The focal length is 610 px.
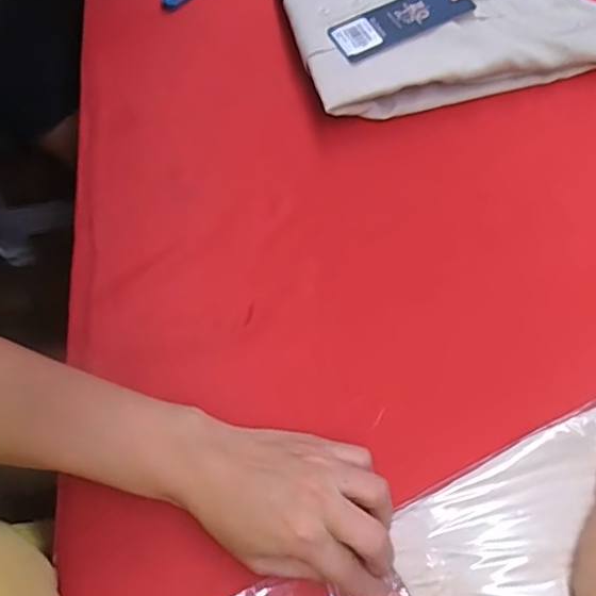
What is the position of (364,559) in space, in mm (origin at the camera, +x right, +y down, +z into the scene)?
(37, 143, 347)

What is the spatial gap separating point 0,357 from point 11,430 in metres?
0.045

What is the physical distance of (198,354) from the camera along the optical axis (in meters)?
0.430

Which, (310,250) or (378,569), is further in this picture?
(310,250)

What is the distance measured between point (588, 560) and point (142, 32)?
534mm

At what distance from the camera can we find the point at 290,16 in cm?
50.6

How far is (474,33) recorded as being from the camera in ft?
1.590

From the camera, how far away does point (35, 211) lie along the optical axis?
4.189 ft

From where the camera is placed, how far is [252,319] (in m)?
0.440

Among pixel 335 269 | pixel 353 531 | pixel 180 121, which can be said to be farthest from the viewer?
pixel 180 121

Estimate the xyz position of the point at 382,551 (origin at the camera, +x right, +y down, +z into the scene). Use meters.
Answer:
(0.046, 0.137, 0.343)

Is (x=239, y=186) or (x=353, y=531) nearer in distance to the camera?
(x=353, y=531)

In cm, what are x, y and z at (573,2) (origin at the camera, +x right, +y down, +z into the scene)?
(23.7, -25.5, 50.1)

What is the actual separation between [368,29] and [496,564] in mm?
397

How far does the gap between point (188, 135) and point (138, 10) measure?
16.4 centimetres

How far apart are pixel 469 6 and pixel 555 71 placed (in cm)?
9.0

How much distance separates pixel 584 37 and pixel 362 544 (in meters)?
0.429

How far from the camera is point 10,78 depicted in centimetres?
85.0

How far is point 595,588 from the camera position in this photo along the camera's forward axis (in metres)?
0.334

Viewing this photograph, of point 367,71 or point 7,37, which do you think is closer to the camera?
point 367,71

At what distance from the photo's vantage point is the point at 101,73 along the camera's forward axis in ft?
1.747

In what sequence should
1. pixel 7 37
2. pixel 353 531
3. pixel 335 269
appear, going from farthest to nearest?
pixel 7 37, pixel 335 269, pixel 353 531

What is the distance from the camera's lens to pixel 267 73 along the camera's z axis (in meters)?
0.498
